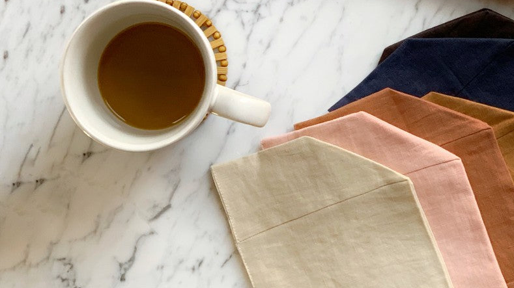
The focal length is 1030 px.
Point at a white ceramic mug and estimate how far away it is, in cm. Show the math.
Location: (94, 102)
Edge pixels: (62, 57), (267, 116)
Size in pixels = sqrt((267 - 62)^2 + (116 - 57)^2) = 213 px
Real size: about 11.8 cm
Distance from the camera = focal length * real size / size in pixels = 1030 * 11.8 / 213 = 57.1 cm
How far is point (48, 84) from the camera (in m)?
0.634
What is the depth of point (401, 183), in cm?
60.1
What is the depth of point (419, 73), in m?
0.625
